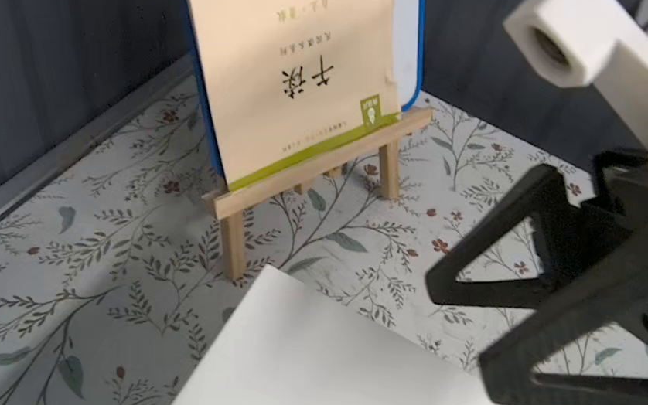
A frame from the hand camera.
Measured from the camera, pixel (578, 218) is 23.6 centimetres away.
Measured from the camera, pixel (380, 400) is 23.2 centimetres away.
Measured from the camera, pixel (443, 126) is 60.7 centimetres away.
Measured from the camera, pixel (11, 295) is 37.1 centimetres away.
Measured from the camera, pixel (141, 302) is 39.0 centimetres away.
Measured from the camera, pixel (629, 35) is 17.1 centimetres away.
